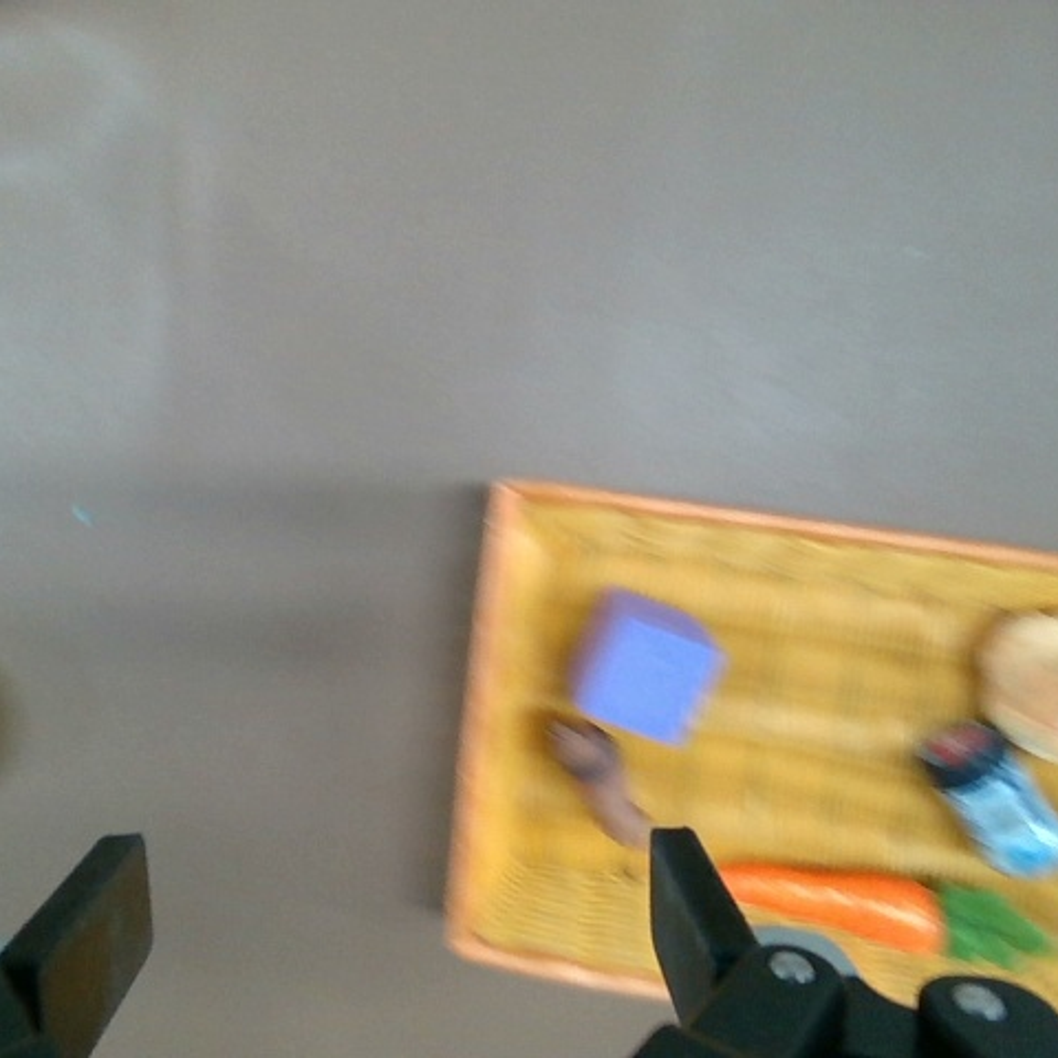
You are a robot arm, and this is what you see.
[request] Looking at the blue-labelled can @ column 997, row 799, how wide is it?
[reply] Approx. 1.8 in.
[request] How far back from the lens is the carrot @ column 829, row 900?
[reply] Approx. 20.0 in.
